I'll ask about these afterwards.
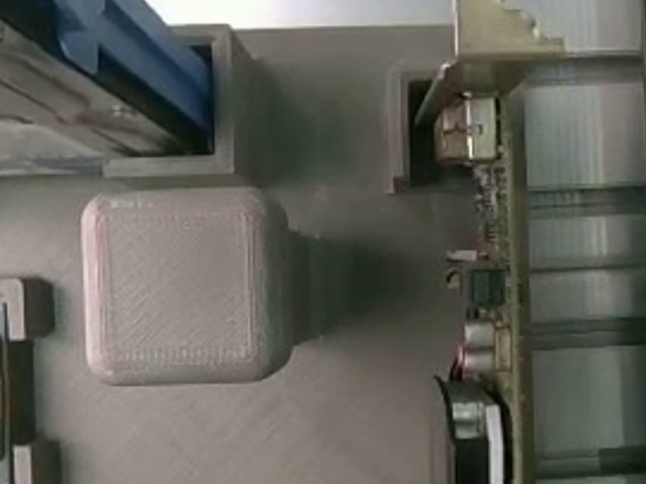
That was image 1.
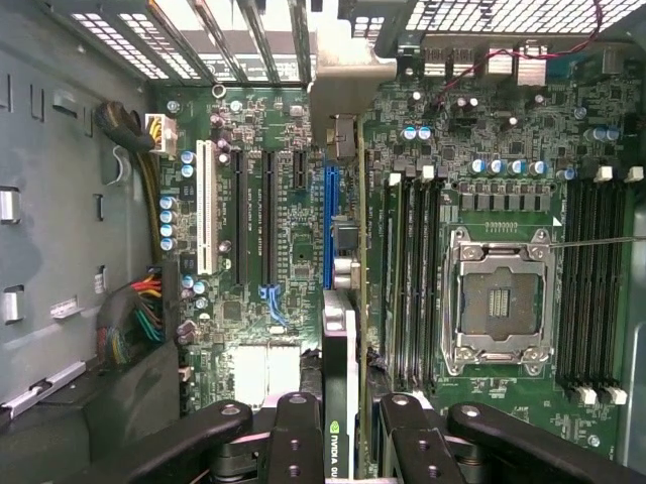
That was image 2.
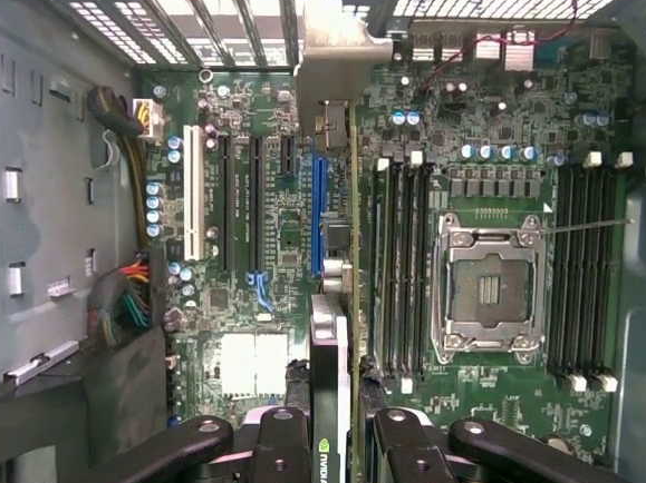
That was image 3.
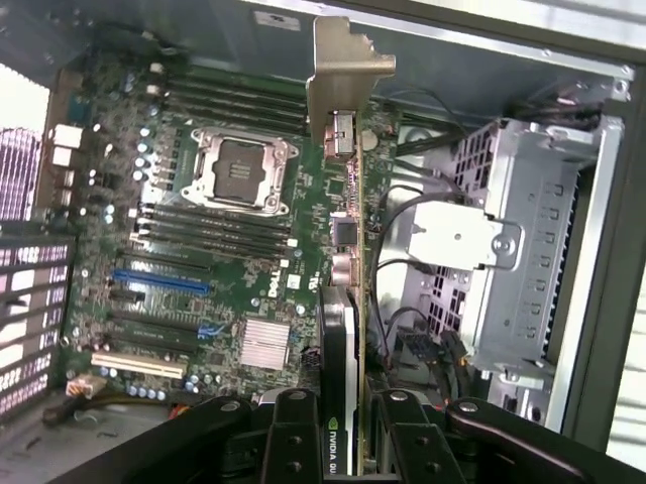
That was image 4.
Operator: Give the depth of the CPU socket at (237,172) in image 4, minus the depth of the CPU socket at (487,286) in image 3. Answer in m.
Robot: 0.078 metres
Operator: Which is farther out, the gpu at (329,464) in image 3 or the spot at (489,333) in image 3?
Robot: the spot at (489,333) in image 3
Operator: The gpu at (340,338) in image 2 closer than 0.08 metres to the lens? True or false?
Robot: false
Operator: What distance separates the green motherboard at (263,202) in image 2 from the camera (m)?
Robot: 0.267 metres
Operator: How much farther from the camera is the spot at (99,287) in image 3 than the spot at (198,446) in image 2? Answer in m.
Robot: 0.146 metres
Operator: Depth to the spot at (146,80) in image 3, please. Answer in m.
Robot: 0.284 metres
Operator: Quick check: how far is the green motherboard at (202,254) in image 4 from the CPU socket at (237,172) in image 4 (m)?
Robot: 0.085 metres
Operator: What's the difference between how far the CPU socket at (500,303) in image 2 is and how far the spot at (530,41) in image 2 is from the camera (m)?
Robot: 0.041 metres
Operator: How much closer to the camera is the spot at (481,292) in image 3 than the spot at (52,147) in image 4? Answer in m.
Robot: 0.046 metres
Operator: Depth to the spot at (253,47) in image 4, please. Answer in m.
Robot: 0.320 metres
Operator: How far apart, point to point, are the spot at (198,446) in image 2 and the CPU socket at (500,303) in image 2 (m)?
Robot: 0.237 metres
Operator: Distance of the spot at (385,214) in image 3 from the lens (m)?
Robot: 0.292 metres
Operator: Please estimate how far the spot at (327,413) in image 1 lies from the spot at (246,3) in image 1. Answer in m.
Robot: 0.124 metres
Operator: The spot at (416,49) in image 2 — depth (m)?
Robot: 0.235 metres
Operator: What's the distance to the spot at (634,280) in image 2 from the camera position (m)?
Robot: 0.268 metres
